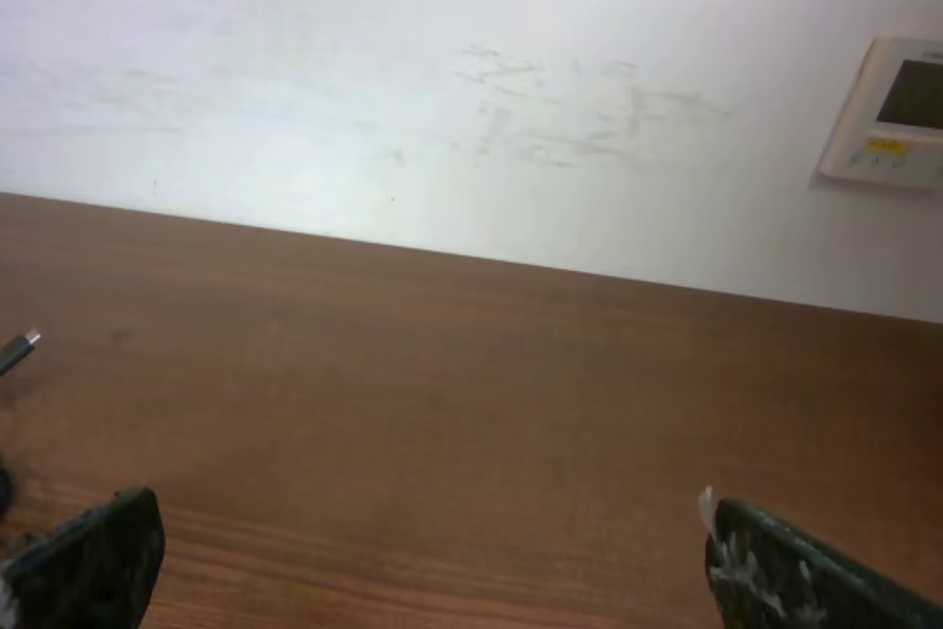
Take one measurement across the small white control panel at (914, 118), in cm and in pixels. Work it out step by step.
Physical size ≈ 13.0 cm
Opposite edges: (906, 186), (924, 41)
Size in the image = √((924 − 906)² + (186 − 41)²) = 146 px
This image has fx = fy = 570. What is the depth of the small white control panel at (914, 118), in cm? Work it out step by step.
Distance from the camera = focal length × physical size ÷ size in the image = 570 × 13.0 ÷ 146 = 50.8 cm
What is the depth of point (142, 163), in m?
0.614
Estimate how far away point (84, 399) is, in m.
0.362
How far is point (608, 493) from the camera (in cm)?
34.1
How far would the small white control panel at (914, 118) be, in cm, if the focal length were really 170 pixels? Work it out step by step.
Distance from the camera = focal length × physical size ÷ size in the image = 170 × 13.0 ÷ 146 = 15.1 cm
